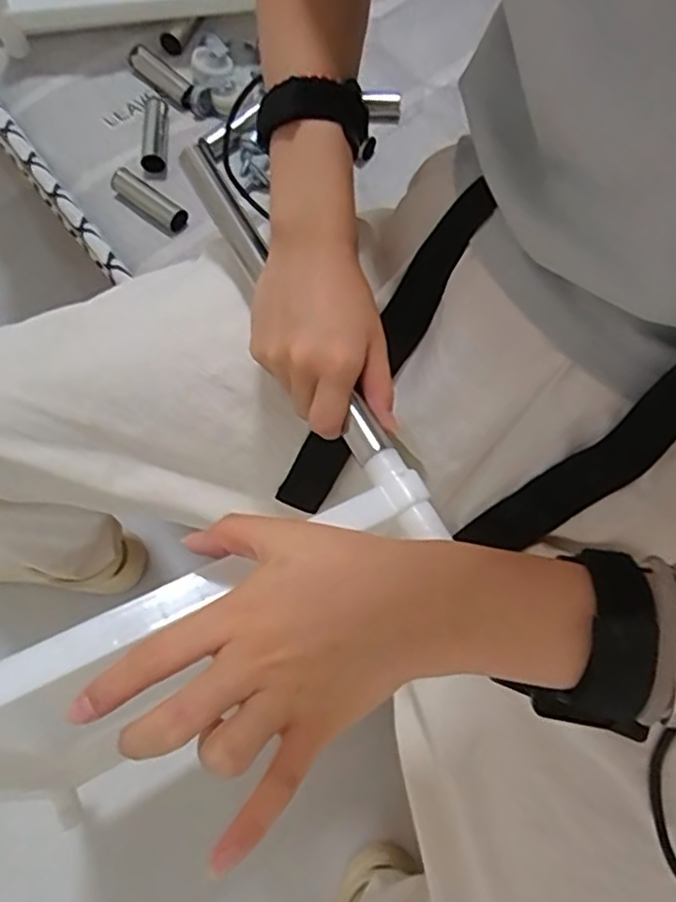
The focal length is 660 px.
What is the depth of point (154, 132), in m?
0.615
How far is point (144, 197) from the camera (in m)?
0.588
